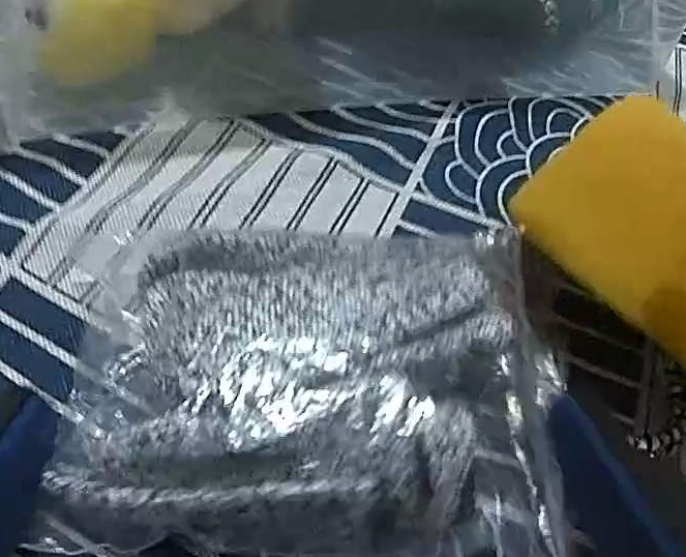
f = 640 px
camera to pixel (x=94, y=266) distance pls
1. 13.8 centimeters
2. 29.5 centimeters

1.

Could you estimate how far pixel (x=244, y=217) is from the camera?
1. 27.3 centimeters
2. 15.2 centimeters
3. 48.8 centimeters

2.

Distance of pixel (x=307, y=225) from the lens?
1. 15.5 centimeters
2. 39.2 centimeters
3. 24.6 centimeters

1.

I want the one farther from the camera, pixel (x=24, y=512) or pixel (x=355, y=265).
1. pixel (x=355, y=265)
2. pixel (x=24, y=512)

1.

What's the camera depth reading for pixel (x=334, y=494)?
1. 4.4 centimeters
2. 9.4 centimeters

2.

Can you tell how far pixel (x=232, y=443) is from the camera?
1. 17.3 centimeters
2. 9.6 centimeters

2.

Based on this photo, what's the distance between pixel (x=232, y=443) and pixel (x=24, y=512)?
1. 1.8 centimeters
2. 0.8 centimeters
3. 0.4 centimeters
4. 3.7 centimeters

4.

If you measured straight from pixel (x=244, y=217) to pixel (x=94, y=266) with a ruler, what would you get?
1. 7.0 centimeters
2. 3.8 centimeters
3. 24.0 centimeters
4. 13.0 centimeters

2.

